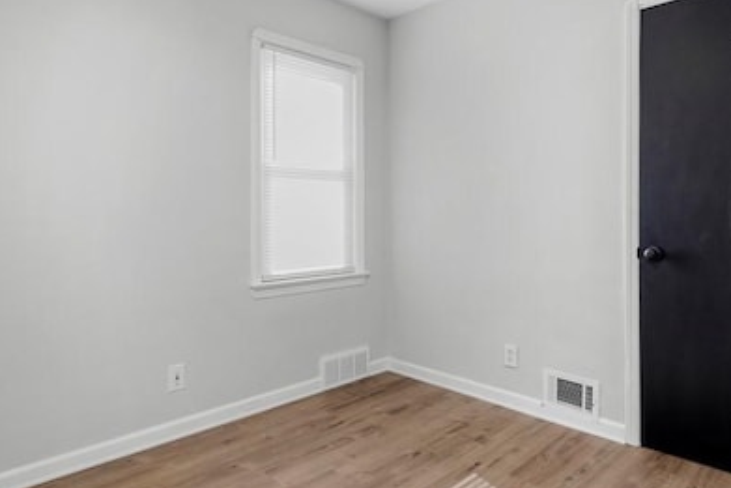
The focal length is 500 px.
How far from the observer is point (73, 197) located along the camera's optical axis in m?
2.40

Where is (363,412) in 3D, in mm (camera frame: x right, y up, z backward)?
(4, -1015, -3056)

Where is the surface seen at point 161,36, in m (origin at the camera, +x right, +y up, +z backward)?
(-1.05, 1.09, -2.63)

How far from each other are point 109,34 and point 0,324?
4.62 feet

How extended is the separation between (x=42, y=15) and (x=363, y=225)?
217cm

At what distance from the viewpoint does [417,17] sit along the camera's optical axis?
352cm

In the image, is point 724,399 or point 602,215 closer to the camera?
point 724,399

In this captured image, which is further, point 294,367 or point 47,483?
point 294,367

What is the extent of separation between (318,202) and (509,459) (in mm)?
1964

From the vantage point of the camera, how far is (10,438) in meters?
2.27

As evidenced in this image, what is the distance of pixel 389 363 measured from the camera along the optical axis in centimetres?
383

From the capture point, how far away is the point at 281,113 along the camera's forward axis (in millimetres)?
3195

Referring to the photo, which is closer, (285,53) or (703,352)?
(703,352)

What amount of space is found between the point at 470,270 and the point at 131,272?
6.58 feet

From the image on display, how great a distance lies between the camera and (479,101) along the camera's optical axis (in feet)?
10.4

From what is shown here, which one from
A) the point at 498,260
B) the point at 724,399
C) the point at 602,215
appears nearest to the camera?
the point at 724,399

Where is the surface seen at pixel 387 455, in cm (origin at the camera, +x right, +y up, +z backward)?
(12, -105, -251)

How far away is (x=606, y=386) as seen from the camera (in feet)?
8.57

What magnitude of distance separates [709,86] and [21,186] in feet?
10.2

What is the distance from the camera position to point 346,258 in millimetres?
3647

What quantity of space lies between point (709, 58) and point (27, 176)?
3.10 meters

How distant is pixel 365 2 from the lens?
3425mm

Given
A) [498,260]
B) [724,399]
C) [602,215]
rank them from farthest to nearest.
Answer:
[498,260] > [602,215] > [724,399]
